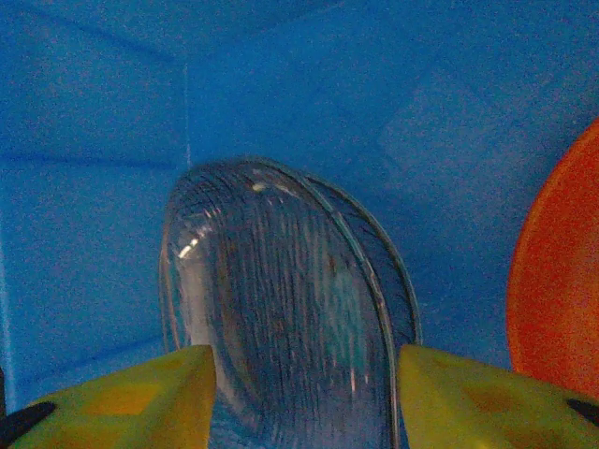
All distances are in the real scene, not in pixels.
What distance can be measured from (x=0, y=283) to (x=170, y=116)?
0.360 ft

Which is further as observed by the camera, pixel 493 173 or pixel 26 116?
pixel 26 116

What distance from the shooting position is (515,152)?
0.377 feet

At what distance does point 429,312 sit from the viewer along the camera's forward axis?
13.5 cm

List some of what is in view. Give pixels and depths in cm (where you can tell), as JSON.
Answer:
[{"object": "clear ribbed plate", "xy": [281, 309]}, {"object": "orange plate", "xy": [562, 281], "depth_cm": 10.4}]

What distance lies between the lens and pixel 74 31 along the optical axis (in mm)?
155

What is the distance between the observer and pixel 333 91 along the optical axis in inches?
5.97

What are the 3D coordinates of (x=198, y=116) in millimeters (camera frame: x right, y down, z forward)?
(-55, -61, 198)

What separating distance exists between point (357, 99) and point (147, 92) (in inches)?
4.36

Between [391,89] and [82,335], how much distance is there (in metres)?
0.17

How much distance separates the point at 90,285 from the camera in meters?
0.17

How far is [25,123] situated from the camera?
15.0cm

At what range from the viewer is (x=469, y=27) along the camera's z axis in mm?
120

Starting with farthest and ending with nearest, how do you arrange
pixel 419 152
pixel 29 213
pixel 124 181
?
pixel 124 181 > pixel 29 213 > pixel 419 152

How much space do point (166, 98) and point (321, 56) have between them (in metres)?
0.09

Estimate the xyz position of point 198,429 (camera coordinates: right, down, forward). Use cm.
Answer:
(-2.3, 4.5, 8.0)

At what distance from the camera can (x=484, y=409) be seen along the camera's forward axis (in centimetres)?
6.9

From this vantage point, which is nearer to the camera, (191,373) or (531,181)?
(191,373)
